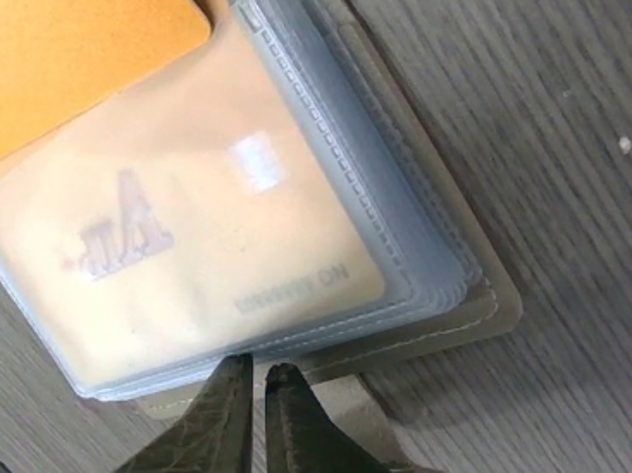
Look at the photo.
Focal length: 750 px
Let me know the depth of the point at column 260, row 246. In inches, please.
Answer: 4.8
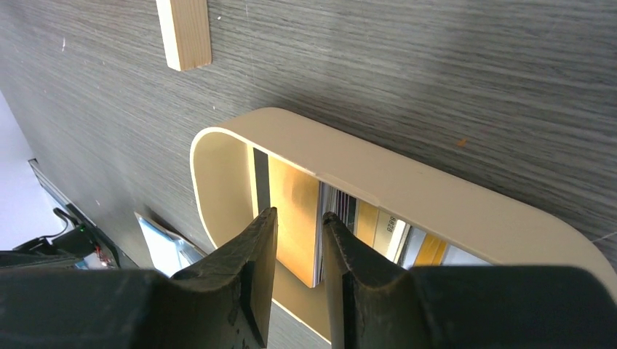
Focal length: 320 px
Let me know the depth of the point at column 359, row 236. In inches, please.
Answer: 6.3
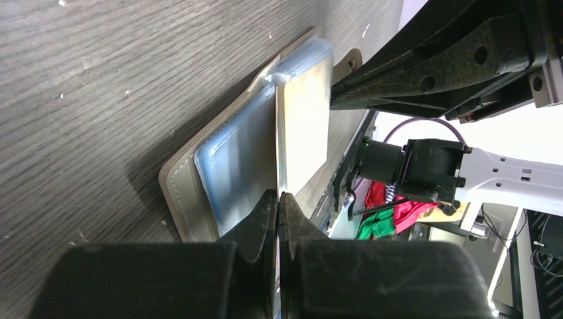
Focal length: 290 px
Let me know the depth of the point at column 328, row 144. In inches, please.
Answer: 12.3
